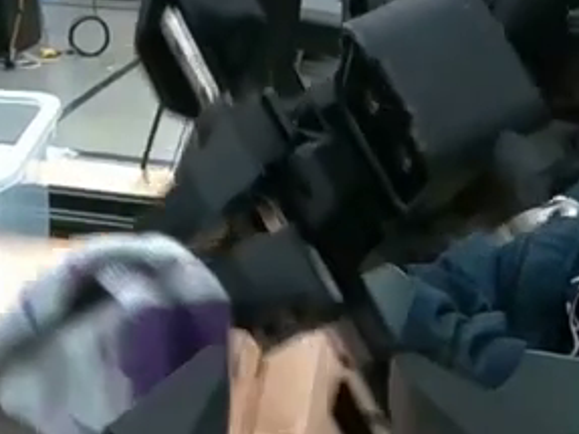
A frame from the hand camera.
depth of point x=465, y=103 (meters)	0.160
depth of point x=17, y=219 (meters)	0.422
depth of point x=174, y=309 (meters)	0.167
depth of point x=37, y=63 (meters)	4.099
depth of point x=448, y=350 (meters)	0.364
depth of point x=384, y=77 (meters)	0.166
